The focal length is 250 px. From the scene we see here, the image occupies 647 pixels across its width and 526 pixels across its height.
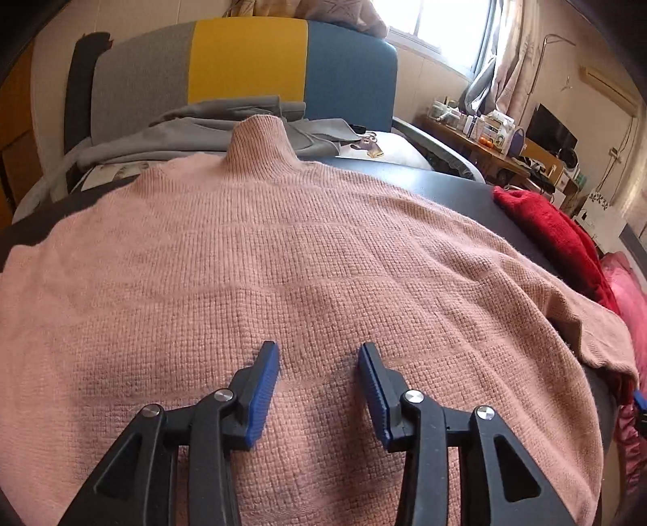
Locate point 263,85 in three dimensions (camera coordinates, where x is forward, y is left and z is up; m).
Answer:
(0.579, 0.169, 0.605)

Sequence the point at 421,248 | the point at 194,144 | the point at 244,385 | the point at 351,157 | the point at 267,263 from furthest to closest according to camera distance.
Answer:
1. the point at 351,157
2. the point at 194,144
3. the point at 421,248
4. the point at 267,263
5. the point at 244,385

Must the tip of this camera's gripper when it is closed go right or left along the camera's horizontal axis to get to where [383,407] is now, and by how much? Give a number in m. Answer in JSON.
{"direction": "right", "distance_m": 0.022}

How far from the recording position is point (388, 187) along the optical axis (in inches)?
9.81

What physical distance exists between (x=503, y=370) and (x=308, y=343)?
124 mm

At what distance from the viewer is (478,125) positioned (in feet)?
2.858

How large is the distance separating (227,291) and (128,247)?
96mm

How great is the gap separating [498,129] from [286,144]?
1398 millimetres

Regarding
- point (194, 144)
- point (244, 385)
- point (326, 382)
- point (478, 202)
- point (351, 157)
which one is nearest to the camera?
point (244, 385)

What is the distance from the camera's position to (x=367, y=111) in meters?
0.737

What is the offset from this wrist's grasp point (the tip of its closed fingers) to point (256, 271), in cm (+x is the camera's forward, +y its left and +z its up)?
(1.8, 3.8, 4.1)

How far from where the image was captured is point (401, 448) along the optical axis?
6.2cm

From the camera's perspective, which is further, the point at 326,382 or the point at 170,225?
the point at 170,225

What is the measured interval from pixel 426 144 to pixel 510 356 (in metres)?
0.811

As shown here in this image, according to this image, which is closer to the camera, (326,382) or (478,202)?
(326,382)

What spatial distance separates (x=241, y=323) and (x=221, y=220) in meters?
0.093

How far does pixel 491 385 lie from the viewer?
0.108m

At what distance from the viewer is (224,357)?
0.353 ft

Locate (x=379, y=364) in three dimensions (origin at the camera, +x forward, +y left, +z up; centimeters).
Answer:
(9.6, -2.5, -3.4)

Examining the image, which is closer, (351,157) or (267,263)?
(267,263)

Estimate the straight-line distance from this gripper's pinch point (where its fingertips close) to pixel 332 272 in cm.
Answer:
4.7

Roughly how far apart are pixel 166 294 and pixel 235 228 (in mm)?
71

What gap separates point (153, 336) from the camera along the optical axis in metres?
0.106

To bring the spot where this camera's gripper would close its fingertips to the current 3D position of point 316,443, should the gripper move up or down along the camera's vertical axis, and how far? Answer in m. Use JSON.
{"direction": "down", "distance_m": 0.033}

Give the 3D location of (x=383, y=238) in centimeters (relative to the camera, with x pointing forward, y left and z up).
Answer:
(18.8, -5.2, 3.4)

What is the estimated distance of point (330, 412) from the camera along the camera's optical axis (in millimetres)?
99

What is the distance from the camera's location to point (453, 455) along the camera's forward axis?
8.3 centimetres
